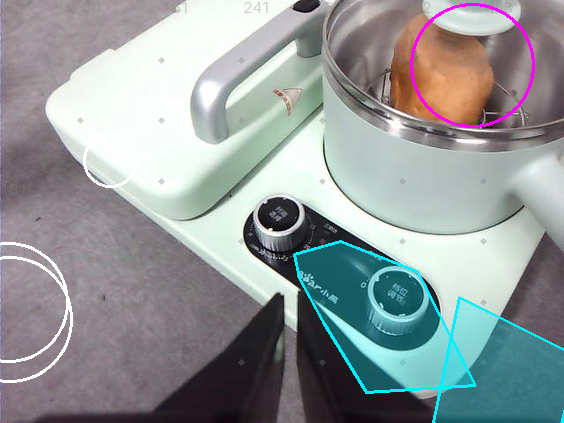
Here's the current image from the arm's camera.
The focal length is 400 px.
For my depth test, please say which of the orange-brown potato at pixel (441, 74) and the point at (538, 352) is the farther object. The more distant is the point at (538, 352).
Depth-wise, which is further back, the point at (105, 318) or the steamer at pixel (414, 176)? The point at (105, 318) is further.
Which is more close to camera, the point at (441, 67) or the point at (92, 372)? Going with the point at (441, 67).
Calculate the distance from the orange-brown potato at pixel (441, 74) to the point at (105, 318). The distance is about 28.2 centimetres.
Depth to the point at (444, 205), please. Its depth is about 22.9 centimetres.
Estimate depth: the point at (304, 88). I'd estimate 30.1 centimetres.
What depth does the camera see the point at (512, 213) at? I'd estimate 25.2 centimetres.
